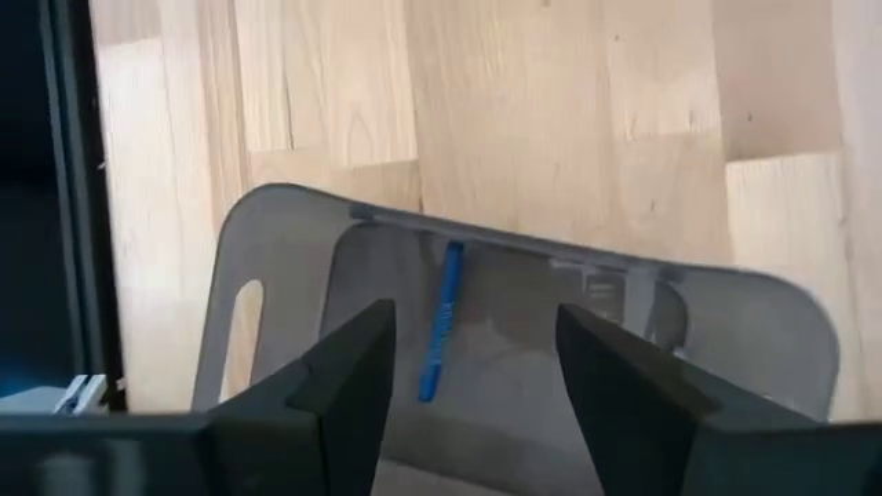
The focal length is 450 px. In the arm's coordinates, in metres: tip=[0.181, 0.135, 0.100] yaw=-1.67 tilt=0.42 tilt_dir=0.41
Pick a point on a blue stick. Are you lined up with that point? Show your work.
Blue stick: pixel (441, 338)
Where the gripper would land: (508, 284)
Error right in the picture ≈ -0.032 m
Error up in the picture ≈ -0.027 m
Picture right, in the arm's axes = (cos(yaw), sin(yaw)) = (cos(-1.67), sin(-1.67)) = (-0.099, -0.995)
Picture up, in the arm's axes = (-sin(yaw), cos(yaw)) = (0.995, -0.099)
Move = error right × picture right + error up × picture up = -0.032 × (-0.099, -0.995) + (-0.027) × (0.995, -0.099) = (-0.024, 0.035) m
Target = tip + move = (0.181, 0.135) + (-0.024, 0.035) = (0.157, 0.170) m
Distance to move = √((-0.024)² + 0.035²) = 0.042 m
Lined up (within 0.02 m)? 0.042 ≥ 0.02, so no
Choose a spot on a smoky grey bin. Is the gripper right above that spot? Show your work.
Smoky grey bin: pixel (772, 343)
Where the gripper would land: (508, 284)
Error right in the picture ≈ 0.086 m
Error up in the picture ≈ -0.013 m
Picture right, in the arm's axes = (cos(yaw), sin(yaw)) = (cos(-1.67), sin(-1.67)) = (-0.099, -0.995)
Picture up, in the arm's axes = (-sin(yaw), cos(yaw)) = (0.995, -0.099)
Move = error right × picture right + error up × picture up = 0.086 × (-0.099, -0.995) + (-0.013) × (0.995, -0.099) = (-0.021, -0.084) m
Target = tip + move = (0.181, 0.135) + (-0.021, -0.084) = (0.160, 0.051) m
Distance to move = √((-0.021)² + (-0.084)²) = 0.087 m
Lined up (within 0.02 m)? 0.087 ≥ 0.02, so no
